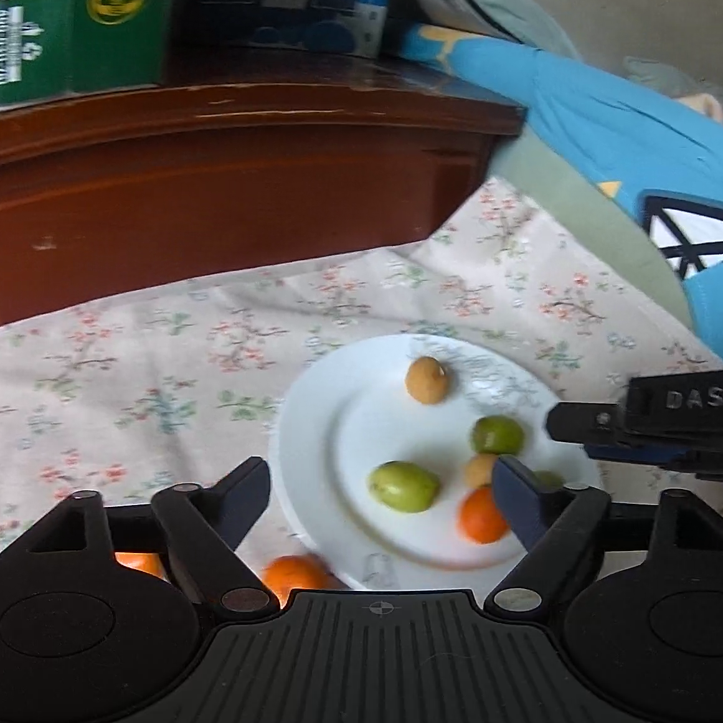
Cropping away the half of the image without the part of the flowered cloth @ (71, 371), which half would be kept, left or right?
left
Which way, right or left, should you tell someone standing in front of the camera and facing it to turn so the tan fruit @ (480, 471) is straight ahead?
left
